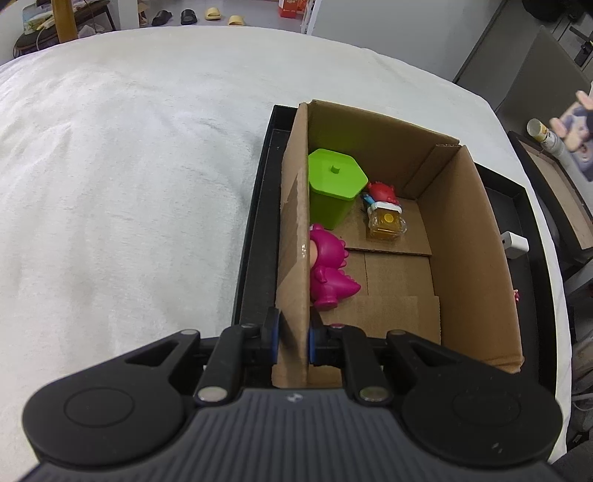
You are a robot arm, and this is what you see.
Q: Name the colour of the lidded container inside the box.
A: It is bright green.
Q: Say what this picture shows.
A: The picture shows a black gripper at the edge of an open cardboard box holding a few colourful items on a cloth-covered table.
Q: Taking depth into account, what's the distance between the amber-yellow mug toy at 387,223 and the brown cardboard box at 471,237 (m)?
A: Approximately 0.075 metres.
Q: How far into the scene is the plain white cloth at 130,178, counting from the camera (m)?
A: Approximately 0.239 metres.
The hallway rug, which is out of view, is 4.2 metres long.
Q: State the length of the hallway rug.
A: 4.2 metres
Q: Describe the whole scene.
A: A black gripper reaches over a table covered with a white cloth, with one side of an open cardboard box between its fingers. The box sits on a black tray and holds a green container, a magenta toy and a small red, white and amber item. Some footwear is on the floor in the background.
